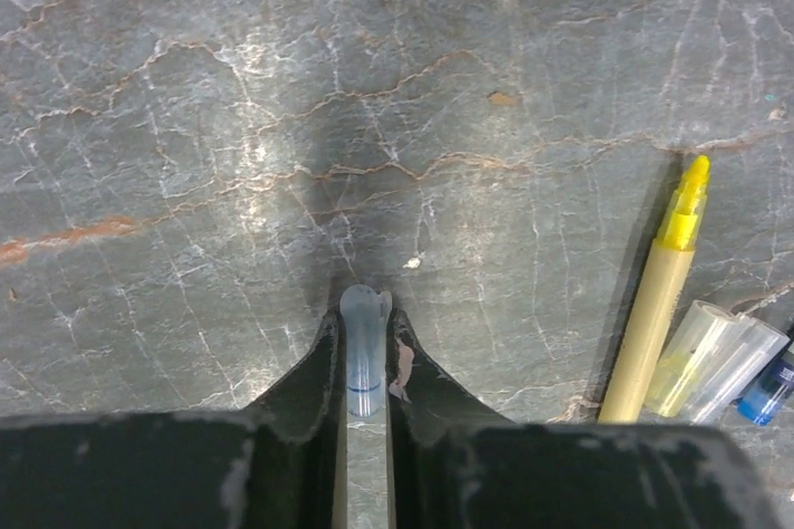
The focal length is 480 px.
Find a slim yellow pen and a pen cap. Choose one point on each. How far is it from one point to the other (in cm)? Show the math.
Slim yellow pen: at (675, 243), depth: about 13.4 cm
Pen cap: at (710, 328), depth: about 14.5 cm
Gap across the image: about 3.1 cm
Depth gap = 14.5 - 13.4 = 1.1 cm
Straight-line distance = sqrt(gap across the image^2 + depth gap^2) = sqrt(3.1^2 + 1.1^2) = 3.3 cm
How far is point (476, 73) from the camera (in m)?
0.122
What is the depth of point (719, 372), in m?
0.153
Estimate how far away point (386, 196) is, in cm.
13.5
